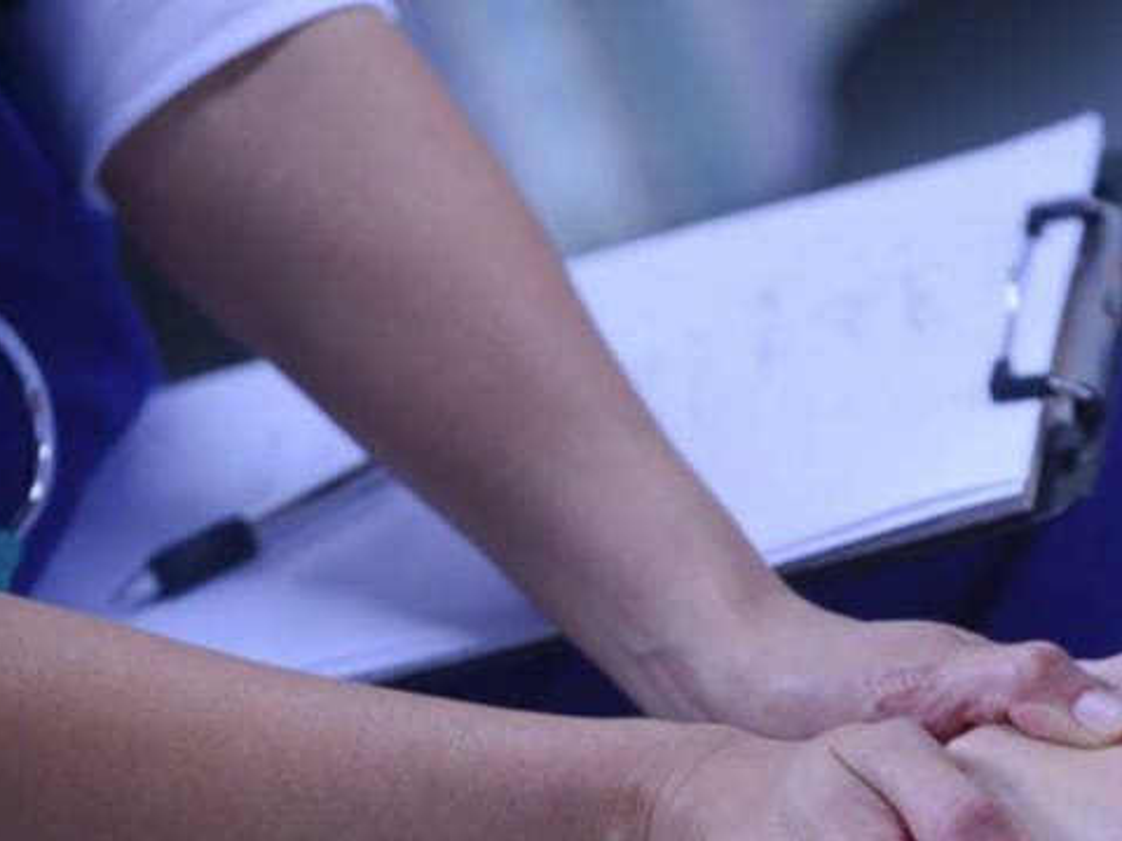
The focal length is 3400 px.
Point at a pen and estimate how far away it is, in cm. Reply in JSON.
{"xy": [240, 537], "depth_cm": 90.2}
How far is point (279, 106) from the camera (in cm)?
88.6
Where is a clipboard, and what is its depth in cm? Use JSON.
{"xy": [750, 387], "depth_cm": 91.4}
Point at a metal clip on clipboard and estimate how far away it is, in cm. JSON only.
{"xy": [1078, 326], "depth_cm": 87.7}
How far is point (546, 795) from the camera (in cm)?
76.2
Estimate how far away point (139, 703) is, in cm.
75.1
